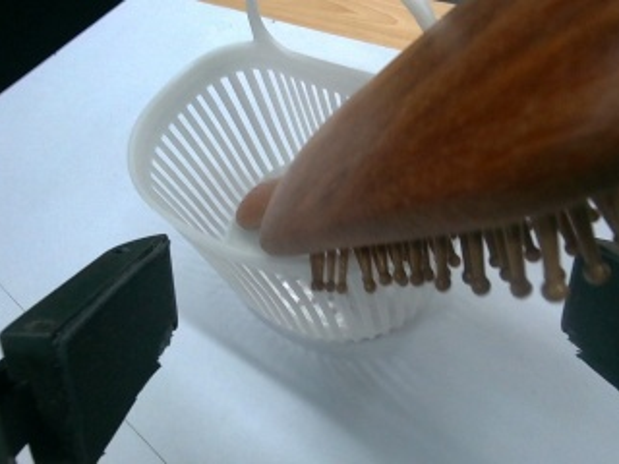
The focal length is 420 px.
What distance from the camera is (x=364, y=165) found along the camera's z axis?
6.7 cm

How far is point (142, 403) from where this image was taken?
215 millimetres

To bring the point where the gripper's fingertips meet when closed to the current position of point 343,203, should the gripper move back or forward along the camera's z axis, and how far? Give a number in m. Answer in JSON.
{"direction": "back", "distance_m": 0.039}

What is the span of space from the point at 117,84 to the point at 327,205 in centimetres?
37.0

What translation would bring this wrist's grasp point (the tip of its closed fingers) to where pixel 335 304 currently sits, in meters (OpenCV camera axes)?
(-0.004, 0.023, 0.060)

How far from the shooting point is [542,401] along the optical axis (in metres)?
0.171

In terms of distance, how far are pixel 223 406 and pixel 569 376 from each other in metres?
0.157

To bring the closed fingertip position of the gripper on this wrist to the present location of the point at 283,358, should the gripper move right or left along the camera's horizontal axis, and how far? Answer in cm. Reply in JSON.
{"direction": "left", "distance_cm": 2.7}

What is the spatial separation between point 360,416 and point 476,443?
4.9 centimetres

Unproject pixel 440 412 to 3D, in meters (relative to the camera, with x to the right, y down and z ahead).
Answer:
(0.057, 0.078, 0.179)

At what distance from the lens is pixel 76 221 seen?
297 millimetres

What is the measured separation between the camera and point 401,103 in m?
0.063

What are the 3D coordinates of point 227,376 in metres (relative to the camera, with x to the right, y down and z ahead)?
(-0.041, 0.072, 0.211)

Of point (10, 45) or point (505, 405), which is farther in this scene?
point (10, 45)

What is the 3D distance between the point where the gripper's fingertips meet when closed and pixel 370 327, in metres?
0.085

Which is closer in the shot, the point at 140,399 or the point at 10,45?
the point at 140,399

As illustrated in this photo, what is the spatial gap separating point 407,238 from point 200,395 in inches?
7.14

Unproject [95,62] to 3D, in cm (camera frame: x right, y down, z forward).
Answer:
(-20.3, -16.2, 40.9)

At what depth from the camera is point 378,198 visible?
63 millimetres

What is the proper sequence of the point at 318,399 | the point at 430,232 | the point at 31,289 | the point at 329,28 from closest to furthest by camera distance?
the point at 430,232, the point at 318,399, the point at 31,289, the point at 329,28

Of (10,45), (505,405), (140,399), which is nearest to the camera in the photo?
(505,405)

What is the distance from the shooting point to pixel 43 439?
0.065 meters

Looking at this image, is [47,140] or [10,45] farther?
[10,45]

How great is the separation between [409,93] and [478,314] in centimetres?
16.2

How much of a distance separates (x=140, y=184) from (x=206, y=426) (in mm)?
117

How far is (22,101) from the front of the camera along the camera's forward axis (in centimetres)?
39.9

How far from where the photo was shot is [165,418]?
0.208 meters
